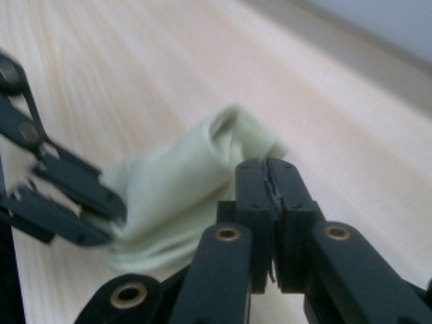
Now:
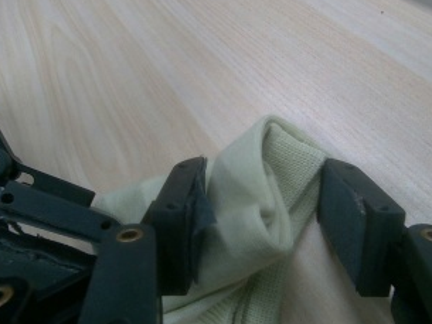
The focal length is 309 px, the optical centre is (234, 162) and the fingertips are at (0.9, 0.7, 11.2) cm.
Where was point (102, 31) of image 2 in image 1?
[110, 54]
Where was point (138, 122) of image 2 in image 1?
[136, 125]
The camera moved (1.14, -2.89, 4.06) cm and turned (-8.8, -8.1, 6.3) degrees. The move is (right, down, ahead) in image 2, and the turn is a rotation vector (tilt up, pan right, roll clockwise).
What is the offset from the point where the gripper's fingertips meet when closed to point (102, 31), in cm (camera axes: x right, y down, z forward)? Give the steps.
In image 1: (110, 54)
Lens distortion: small
With the camera's turn undone = (110, 54) rotated by (8.8, 8.1, -6.3) degrees = (139, 17)
Parallax in x = 139 - 102 = 37 px
Pixels from centre = 139 - 234 = -95 px
Depth = (focal length * move right - pixels from centre * move ahead) / parallax = (309 * 1.14 - (-95) * 4.06) / 37 = (352.26 - (-385.7)) / 37 = 737.96 / 37 = 19.9 cm
Right of the camera = (x - centre x) * depth / focal length = (102 - 234) * 19.9 / 309 = -8.5 cm
Down from the camera = (y - centre y) * depth / focal length = (31 - 162) * 19.9 / 309 = -8.4 cm
Offset = (right, down, depth) - fingertips = (-8.5, -8.4, 19.9) - (0.9, 0.7, 11.2) = (-9.4, -9.1, 8.7) cm
If I closed now, would that point be between the fingertips? no
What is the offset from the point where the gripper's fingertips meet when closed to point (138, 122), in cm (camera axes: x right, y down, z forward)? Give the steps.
In image 1: (136, 125)
Lens distortion: small
With the camera's turn undone = (136, 125) rotated by (8.8, 8.1, -6.3) degrees = (174, 86)
Parallax in x = 174 - 138 = 36 px
Pixels from centre = 174 - 234 = -60 px
Depth = (focal length * move right - pixels from centre * move ahead) / parallax = (309 * 1.14 - (-60) * 4.06) / 36 = (352.26 - (-243.6)) / 36 = 595.86 / 36 = 16.6 cm
Right of the camera = (x - centre x) * depth / focal length = (138 - 234) * 16.6 / 309 = -5.2 cm
Down from the camera = (y - centre y) * depth / focal length = (122 - 162) * 16.6 / 309 = -2.1 cm
Offset = (right, down, depth) - fingertips = (-5.2, -2.1, 16.6) - (0.9, 0.7, 11.2) = (-6.1, -2.8, 5.4) cm
If I closed now, would that point be between the fingertips? no
